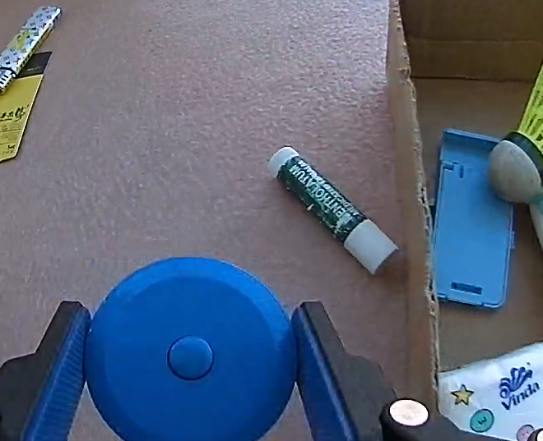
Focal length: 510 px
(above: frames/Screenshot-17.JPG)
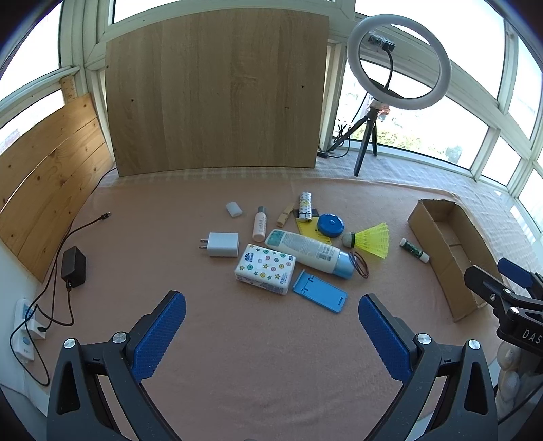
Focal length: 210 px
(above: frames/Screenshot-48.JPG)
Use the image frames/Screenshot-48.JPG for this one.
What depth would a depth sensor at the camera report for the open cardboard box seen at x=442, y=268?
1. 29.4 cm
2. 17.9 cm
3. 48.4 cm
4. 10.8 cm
1
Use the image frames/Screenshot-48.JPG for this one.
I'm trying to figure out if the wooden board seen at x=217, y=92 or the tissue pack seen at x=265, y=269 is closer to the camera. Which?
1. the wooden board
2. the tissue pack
2
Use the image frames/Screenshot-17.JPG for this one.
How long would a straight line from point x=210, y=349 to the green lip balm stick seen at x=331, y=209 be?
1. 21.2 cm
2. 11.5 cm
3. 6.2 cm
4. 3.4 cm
2
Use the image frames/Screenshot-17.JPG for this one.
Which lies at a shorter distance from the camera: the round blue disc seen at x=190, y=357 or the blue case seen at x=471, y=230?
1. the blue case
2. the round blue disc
2
